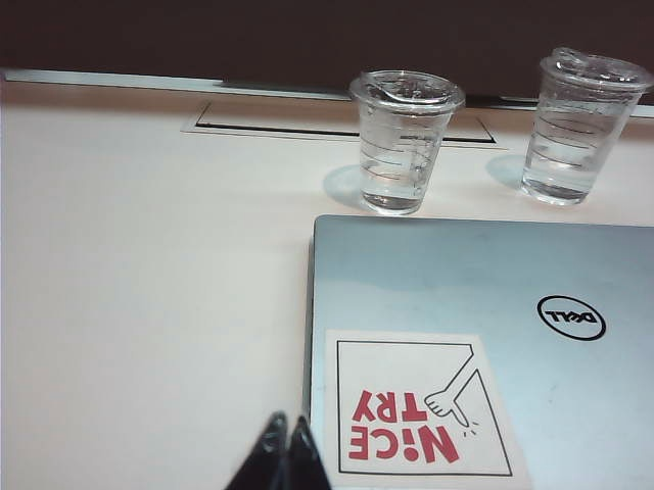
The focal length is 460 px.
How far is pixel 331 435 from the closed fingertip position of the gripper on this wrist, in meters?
0.130

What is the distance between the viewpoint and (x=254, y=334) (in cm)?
29.0

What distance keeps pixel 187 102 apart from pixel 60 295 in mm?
402

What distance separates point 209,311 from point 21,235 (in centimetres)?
18.0

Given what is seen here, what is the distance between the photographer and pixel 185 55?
25.51 inches

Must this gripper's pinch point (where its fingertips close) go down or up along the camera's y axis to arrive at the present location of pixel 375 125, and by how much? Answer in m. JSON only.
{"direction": "up", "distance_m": 0.138}

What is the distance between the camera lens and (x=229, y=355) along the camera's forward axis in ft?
0.904

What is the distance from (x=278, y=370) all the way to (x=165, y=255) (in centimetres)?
14.3

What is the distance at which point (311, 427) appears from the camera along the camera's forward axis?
219 millimetres

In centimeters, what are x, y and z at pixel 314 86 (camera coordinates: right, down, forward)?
(-3.1, -23.2, 67.4)

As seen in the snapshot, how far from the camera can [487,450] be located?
0.214 m

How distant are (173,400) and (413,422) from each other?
12.6 centimetres

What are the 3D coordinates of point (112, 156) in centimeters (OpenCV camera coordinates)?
(-23.1, -9.3, 48.5)

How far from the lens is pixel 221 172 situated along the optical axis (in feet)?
1.551

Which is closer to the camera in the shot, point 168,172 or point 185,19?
point 168,172

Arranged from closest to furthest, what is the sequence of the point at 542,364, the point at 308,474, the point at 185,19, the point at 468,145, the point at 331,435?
the point at 308,474
the point at 331,435
the point at 542,364
the point at 468,145
the point at 185,19

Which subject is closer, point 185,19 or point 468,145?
point 468,145

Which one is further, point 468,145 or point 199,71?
point 199,71

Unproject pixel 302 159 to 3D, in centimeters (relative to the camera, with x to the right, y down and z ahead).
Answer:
(-3.6, -9.5, 50.8)

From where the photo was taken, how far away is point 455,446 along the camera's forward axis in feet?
0.703

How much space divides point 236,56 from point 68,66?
0.239 meters

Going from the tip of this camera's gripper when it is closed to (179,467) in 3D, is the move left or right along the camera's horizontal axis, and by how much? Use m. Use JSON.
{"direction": "left", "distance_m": 0.064}

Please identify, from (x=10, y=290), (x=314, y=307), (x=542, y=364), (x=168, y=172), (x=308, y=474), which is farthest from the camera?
(x=168, y=172)

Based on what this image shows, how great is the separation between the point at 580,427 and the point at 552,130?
0.961 ft

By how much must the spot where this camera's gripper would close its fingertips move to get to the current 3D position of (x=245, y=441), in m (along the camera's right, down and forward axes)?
(-0.035, 0.059, 0.136)

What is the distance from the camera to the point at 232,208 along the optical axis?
1.359 feet

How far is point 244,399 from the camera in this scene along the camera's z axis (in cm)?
25.1
